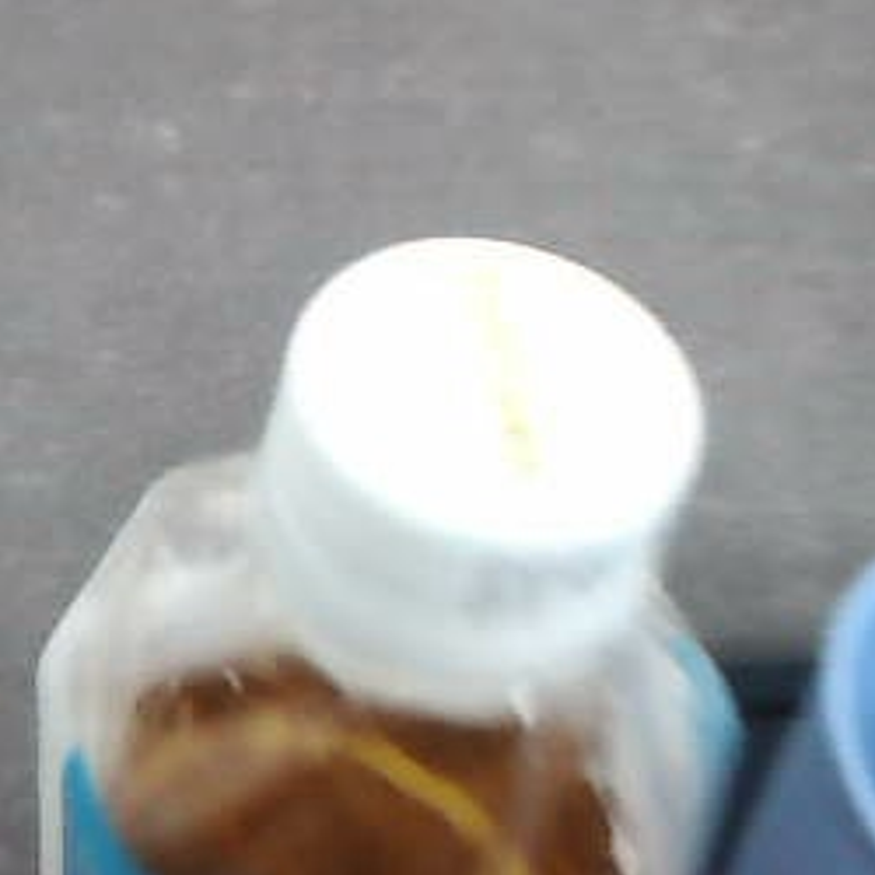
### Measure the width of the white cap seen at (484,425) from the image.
Around 3.2 centimeters across.

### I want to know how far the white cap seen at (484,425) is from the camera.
I'd say 11.3 centimeters.

